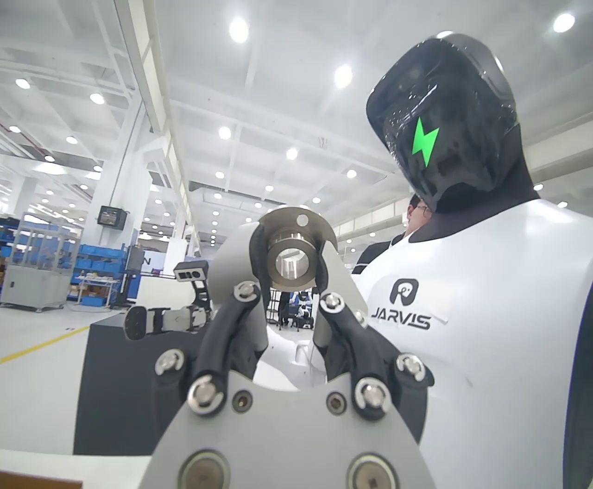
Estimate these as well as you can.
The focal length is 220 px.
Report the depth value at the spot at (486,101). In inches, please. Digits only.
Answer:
9.4
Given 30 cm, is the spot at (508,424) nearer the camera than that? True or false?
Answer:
true
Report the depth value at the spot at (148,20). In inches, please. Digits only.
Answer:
132.7
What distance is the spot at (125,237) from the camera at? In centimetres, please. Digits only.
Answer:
562.1
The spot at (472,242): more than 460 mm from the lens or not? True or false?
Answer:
false
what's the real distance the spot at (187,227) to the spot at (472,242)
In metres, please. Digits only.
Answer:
9.274
